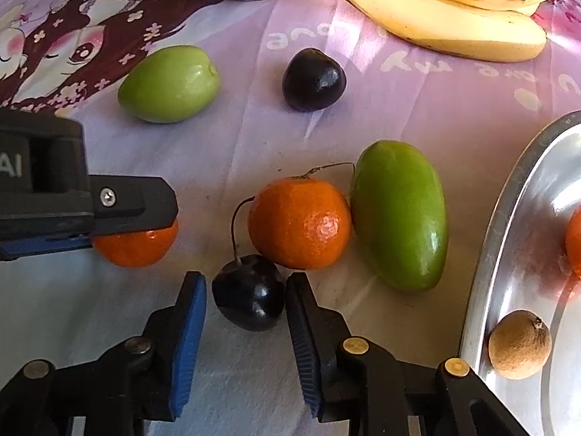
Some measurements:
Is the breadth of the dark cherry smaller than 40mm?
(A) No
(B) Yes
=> (B)
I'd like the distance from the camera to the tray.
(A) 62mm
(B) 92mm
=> (B)
